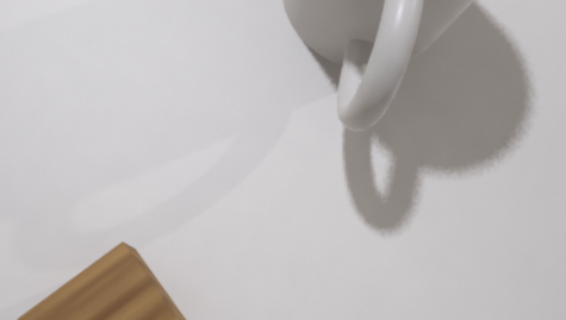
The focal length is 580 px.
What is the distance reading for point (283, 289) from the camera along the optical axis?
0.658 feet

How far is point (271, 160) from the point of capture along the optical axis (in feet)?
0.687

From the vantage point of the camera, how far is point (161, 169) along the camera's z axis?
0.666 ft

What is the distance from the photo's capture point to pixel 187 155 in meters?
0.206

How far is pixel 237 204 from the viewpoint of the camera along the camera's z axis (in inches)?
8.05

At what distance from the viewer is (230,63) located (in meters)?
0.215
